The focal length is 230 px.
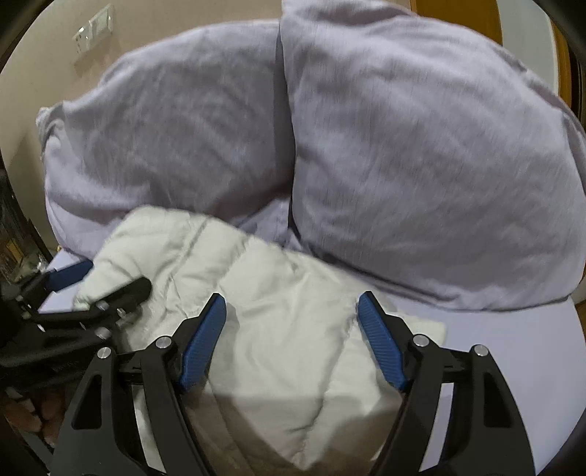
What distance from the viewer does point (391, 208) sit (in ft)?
0.612

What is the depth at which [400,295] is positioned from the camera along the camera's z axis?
0.739 feet

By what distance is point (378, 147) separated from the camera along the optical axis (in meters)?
0.171

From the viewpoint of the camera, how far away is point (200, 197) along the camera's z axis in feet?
0.820

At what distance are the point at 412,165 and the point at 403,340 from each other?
0.144m

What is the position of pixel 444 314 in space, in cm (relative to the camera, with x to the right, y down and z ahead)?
(16.2, 8.0, 18.7)

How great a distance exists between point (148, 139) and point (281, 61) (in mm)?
182

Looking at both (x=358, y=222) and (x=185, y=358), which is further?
(x=358, y=222)

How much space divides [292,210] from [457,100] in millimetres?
225

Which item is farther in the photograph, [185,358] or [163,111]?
[163,111]

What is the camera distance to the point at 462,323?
0.173 m

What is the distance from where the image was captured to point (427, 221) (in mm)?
175

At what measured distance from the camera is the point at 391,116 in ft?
0.501

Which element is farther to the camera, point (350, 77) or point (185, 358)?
point (350, 77)

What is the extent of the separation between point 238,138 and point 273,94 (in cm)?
6.7

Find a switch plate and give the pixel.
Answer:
(91, 31)

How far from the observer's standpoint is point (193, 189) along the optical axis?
0.245 m

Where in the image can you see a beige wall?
[37, 66]

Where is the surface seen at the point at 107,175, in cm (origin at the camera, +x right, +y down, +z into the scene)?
(-28.6, -9.8, 25.6)
